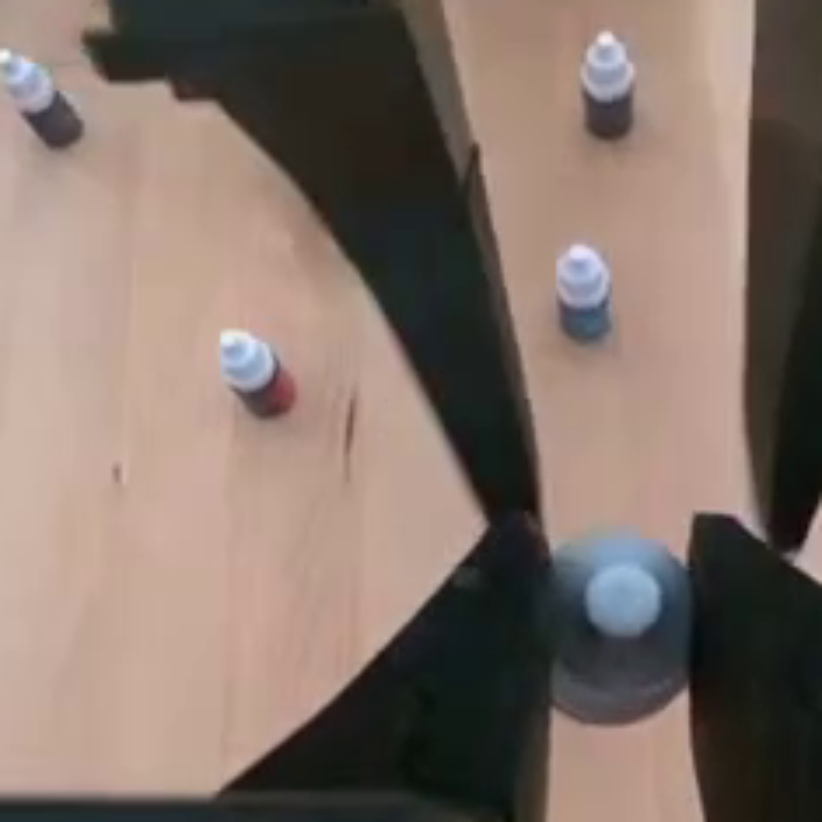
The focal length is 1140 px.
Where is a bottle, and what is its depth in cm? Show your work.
Pixel: (29, 82)
Edge pixels: (3, 49), (72, 146)
Size in the image = sqrt((72 - 3)^2 + (146 - 49)^2) = 119 px
True size: about 4.8 cm
Distance = focal length * true size / size in the image = 1140 * 4.8 / 119 = 46.0 cm
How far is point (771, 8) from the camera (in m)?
0.142
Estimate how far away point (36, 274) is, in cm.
45.8
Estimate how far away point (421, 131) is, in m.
0.112
